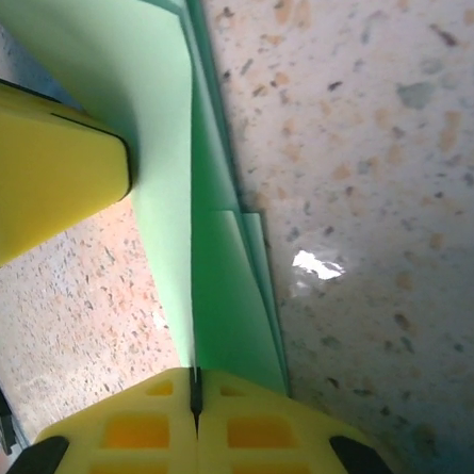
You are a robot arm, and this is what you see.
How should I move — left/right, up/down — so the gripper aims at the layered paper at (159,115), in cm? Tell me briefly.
Jog 0.9 cm left and 5.5 cm up.
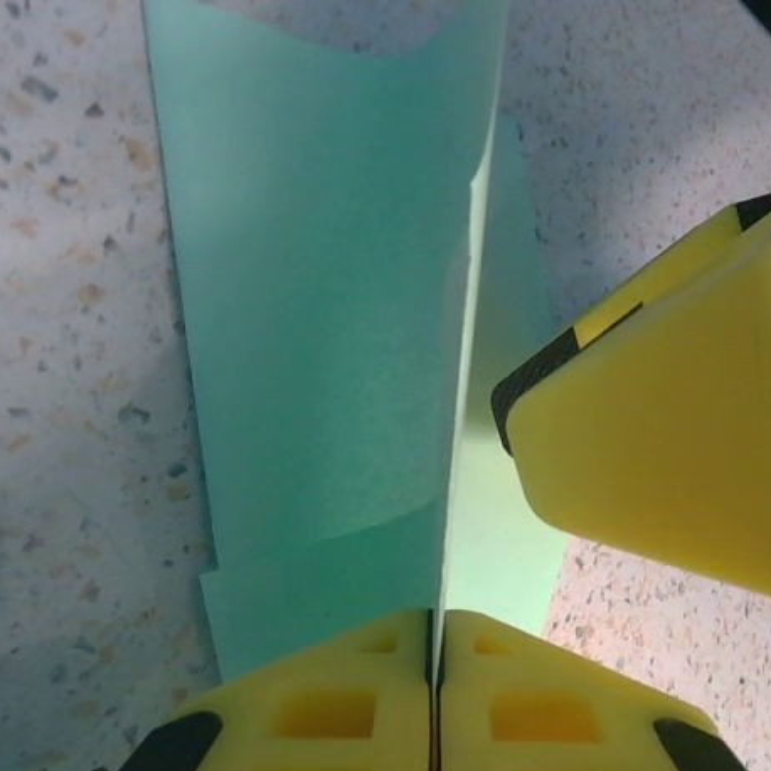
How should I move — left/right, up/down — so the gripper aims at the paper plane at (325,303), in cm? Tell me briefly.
Jog 2.2 cm left and 3.3 cm up.
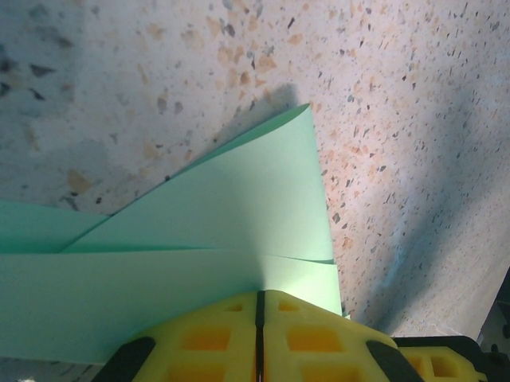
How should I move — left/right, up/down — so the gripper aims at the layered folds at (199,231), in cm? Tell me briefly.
Jog 1.4 cm left and 3.3 cm up.
